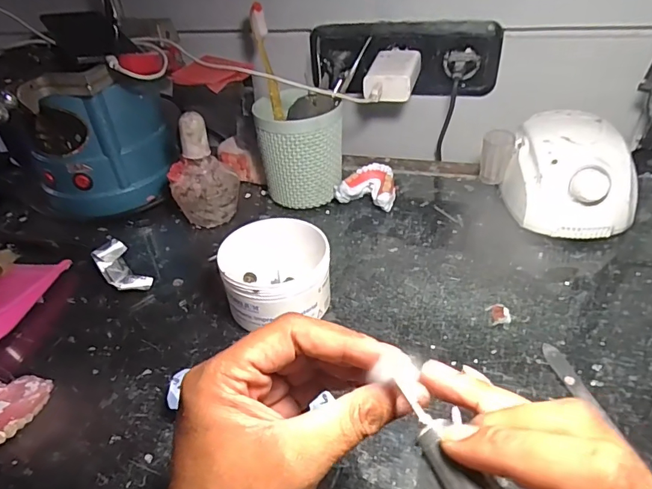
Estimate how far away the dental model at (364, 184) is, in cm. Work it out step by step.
Edges: (334, 188), (396, 188)
Real span ≈ 7.0 cm
Span in the image = 396 − 334 = 62 px
Focal length ≈ 470 px
Depth = focal length × real span / span in the image = 470 × 7.0 / 62 = 53.1 cm
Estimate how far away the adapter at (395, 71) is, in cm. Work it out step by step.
Edges: (364, 75), (418, 75)
Real span ≈ 6.1 cm
Span in the image = 418 − 364 = 54 px
Depth = focal length × real span / span in the image = 470 × 6.1 / 54 = 53.1 cm
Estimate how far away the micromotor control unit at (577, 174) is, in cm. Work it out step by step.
Edges: (499, 184), (637, 184)
Real span ≈ 14.0 cm
Span in the image = 637 − 499 = 138 px
Depth = focal length × real span / span in the image = 470 × 14.0 / 138 = 47.7 cm
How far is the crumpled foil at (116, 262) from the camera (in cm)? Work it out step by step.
Edges: (106, 242), (147, 290)
Real span ≈ 6.2 cm
Span in the image = √((147 − 106)² + (290 − 242)²) = 63 px
Depth = focal length × real span / span in the image = 470 × 6.2 / 63 = 46.3 cm
